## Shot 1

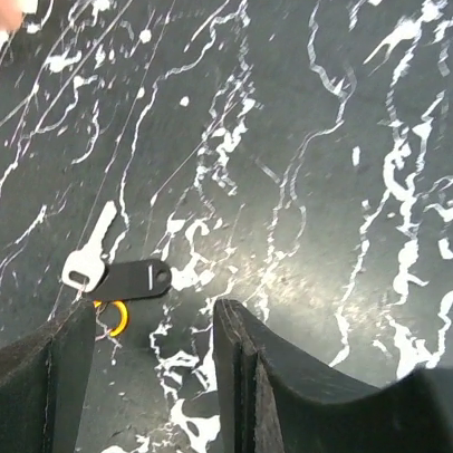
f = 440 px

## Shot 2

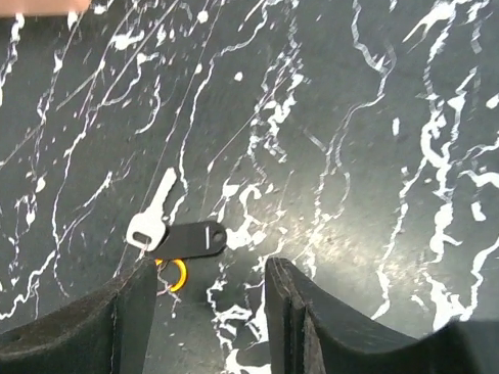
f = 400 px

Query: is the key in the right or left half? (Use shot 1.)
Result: left
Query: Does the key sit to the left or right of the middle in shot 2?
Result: left
